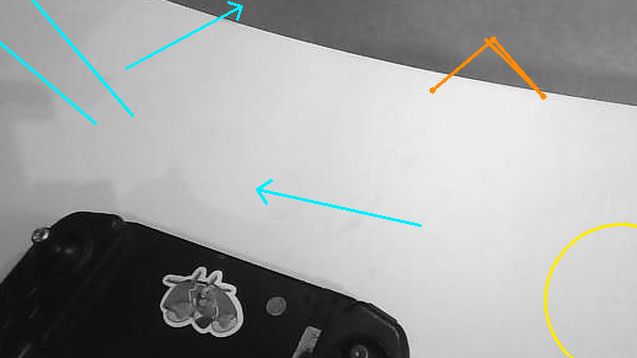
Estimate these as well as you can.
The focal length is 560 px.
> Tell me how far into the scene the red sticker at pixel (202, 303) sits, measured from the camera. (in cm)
27.8
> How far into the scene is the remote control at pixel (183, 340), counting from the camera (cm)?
26.7
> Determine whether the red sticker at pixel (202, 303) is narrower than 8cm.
Yes.
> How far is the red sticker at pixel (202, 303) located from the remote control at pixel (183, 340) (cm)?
1.9
